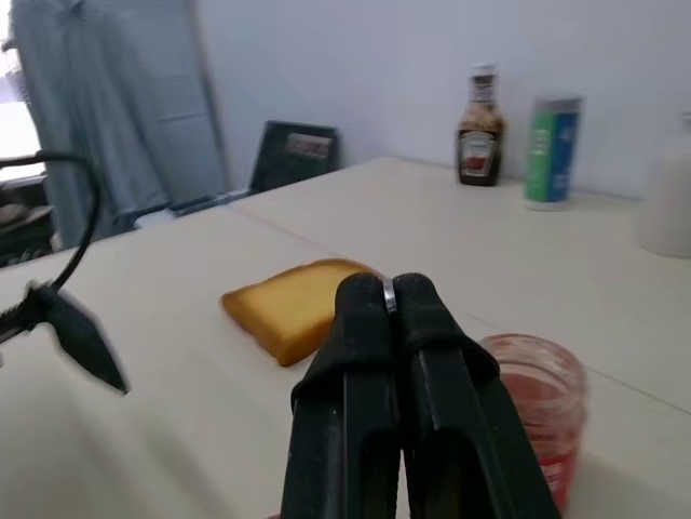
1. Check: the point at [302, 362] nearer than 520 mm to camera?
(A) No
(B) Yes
(B)
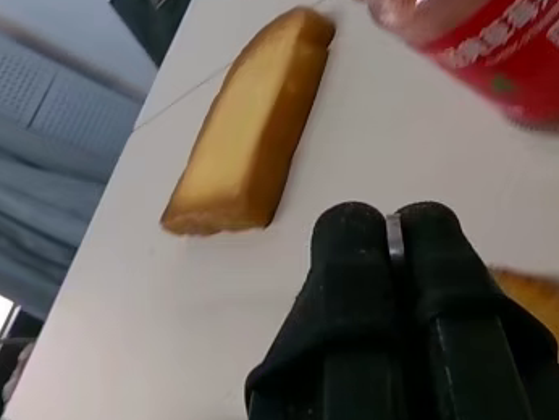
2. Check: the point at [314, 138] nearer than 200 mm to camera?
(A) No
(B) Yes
(A)
